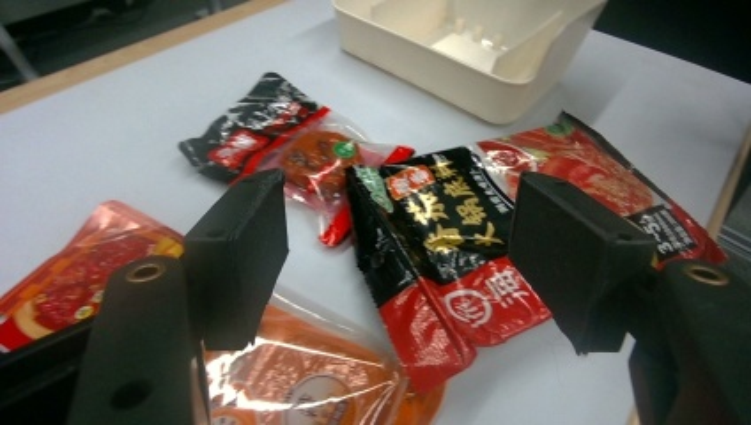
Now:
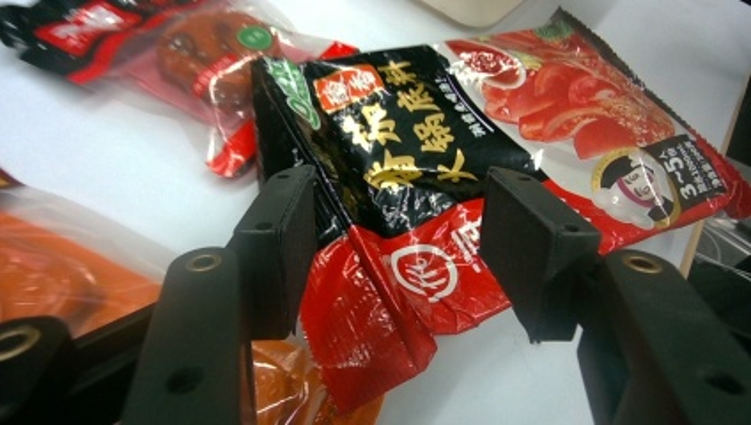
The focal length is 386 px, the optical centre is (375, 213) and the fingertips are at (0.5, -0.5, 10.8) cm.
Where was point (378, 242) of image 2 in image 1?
[436, 288]
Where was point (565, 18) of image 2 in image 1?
[568, 118]
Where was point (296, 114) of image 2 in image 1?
[378, 204]
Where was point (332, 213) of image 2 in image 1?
[405, 269]
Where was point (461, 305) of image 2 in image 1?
[493, 329]
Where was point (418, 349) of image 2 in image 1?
[465, 354]
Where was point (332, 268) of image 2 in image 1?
[408, 304]
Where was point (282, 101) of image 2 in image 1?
[368, 196]
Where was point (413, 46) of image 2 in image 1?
[454, 148]
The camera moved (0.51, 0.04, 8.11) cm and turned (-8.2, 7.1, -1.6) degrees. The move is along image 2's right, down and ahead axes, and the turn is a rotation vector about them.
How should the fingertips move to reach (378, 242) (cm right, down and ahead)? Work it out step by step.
Match in image 1: (436, 288)
Lens distortion: small
Corrected for the turn = (436, 288) rotated by (8.2, -7.1, 1.6) degrees = (386, 232)
Shift in y = 232 - 242 = -10 px
Pixels from centre = 232 - 213 = 19 px
Depth = (focal length * move down - pixels from centre * move ahead) / shift = (386 * 0.04 - 19 * 8.11) / (-10) = (15.44 - 154.09) / (-10) = -138.65 / (-10) = 13.9 cm
Right of the camera = (x - centre x) * depth / focal length = (378 - 375) * 13.9 / 386 = 0.1 cm
Down from the camera = (y - centre y) * depth / focal length = (242 - 213) * 13.9 / 386 = 1.0 cm
From the fingertips = (right, down, depth) - fingertips = (0.1, 1.0, 13.9) - (0.5, -0.5, 10.8) = (-0.4, 1.5, 3.1) cm
If I closed now, would that point be between the fingertips? no
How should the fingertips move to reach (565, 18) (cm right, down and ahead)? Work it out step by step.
Match in image 1: (568, 118)
Lens distortion: small
Corrected for the turn = (568, 118) rotated by (8.2, -7.1, 1.6) degrees = (522, 69)
Shift in y = 69 - 18 = 51 px
Pixels from centre = 69 - 213 = -144 px
Depth = (focal length * move down - pixels from centre * move ahead) / shift = (386 * 0.04 - (-144) * 8.11) / 51 = (15.44 - (-1167.84)) / 51 = 1183.28 / 51 = 23.2 cm
Right of the camera ≈ 11.6 cm
Down from the camera ≈ -11.8 cm
From the fingertips = (right, down, depth) - fingertips = (11.6, -11.8, 23.2) - (0.5, -0.5, 10.8) = (11.1, -11.3, 12.4) cm
If I closed now, would that point be between the fingertips? no
